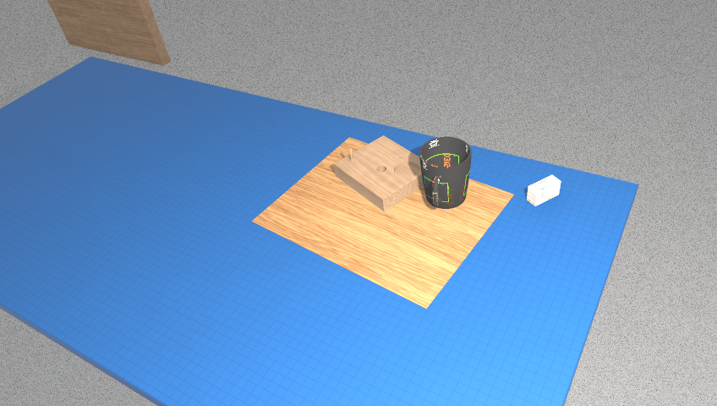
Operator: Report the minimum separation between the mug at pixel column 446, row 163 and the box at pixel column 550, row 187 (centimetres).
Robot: 10.5 centimeters
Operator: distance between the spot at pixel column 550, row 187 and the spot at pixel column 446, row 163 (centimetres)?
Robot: 19.1 centimeters
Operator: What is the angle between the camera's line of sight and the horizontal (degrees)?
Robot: 41 degrees
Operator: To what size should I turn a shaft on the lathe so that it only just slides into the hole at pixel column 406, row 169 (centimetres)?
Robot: 5.0 centimeters
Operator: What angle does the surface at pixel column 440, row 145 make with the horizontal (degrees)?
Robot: 88 degrees
